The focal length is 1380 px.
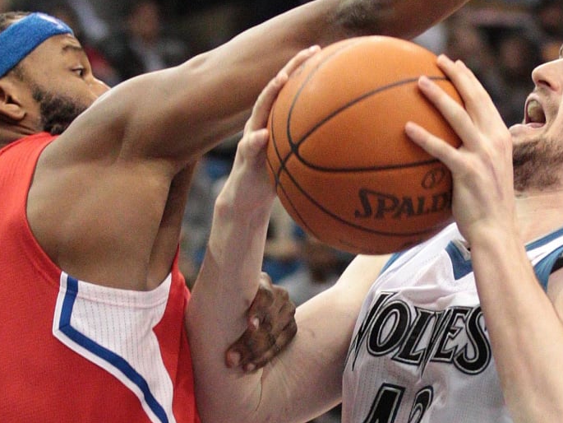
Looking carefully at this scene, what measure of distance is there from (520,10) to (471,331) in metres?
10.8

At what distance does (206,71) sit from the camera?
9.71 ft

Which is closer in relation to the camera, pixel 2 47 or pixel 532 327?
pixel 532 327

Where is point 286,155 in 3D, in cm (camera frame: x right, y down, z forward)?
(1, -11, 275)

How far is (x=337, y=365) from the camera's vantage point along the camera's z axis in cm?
345

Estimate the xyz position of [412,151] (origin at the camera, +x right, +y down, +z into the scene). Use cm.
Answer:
(25, -11, 265)

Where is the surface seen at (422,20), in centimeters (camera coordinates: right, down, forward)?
(30, -41, 293)

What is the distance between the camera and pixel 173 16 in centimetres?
1325

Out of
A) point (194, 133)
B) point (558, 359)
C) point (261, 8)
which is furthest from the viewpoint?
point (261, 8)

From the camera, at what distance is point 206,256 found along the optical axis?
3.36 m

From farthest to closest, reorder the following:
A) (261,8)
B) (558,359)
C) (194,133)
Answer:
(261,8) > (194,133) > (558,359)

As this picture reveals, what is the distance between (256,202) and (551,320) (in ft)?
2.78

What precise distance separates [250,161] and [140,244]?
0.30 m

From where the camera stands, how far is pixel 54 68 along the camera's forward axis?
11.3ft

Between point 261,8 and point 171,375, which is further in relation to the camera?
point 261,8

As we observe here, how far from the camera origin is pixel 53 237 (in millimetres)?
3060

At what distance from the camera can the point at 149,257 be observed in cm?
311

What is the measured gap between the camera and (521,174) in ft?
10.7

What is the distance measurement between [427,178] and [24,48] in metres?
1.23

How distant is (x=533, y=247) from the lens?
3.08 meters

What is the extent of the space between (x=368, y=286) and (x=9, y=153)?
3.14 ft

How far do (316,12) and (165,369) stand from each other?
0.88 metres

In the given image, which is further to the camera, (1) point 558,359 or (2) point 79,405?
(2) point 79,405
